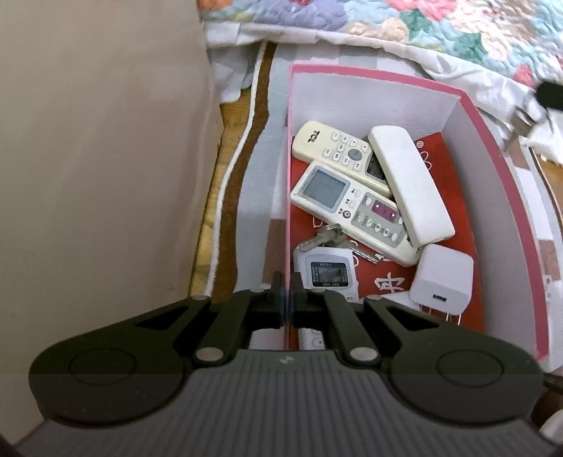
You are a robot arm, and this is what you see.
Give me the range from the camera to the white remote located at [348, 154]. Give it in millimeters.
271 mm

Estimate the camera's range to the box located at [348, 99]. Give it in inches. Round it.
10 in

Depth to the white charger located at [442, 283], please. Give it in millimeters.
179 mm

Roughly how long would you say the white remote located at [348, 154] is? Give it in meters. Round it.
0.10 m

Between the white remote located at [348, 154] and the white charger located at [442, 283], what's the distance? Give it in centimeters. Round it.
16 cm

